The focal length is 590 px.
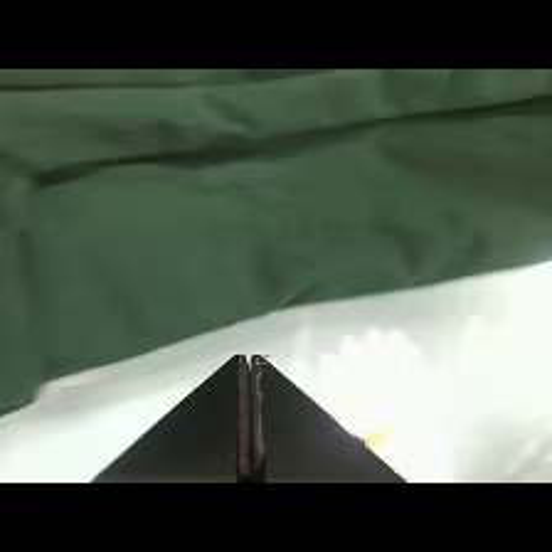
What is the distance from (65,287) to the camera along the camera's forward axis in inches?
10.16

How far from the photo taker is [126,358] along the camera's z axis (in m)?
0.274

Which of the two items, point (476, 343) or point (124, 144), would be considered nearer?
point (124, 144)

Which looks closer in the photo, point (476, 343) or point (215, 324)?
point (215, 324)

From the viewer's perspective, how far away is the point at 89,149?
26.4 centimetres

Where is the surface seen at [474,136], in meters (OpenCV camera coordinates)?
(0.142, -0.098, 0.387)

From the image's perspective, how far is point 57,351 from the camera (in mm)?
256

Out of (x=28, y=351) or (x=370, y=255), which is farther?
(x=370, y=255)

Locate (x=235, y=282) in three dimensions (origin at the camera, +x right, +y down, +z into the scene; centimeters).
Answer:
(-1.1, -0.2, 30.5)

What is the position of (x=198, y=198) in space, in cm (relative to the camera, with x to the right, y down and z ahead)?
(-2.9, -4.4, 29.5)

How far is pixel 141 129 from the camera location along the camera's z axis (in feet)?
0.903

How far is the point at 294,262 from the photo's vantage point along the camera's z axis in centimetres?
32.4

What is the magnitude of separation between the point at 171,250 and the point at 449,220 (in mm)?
187

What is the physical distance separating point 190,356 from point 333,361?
3.81 inches

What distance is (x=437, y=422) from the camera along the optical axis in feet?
1.329

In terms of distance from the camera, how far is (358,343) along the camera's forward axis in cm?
36.2

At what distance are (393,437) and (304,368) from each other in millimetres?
90

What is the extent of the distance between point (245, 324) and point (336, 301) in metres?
0.067

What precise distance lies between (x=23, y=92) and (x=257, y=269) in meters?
0.138

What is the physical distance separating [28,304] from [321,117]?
190 mm

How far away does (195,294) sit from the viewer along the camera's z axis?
292 millimetres
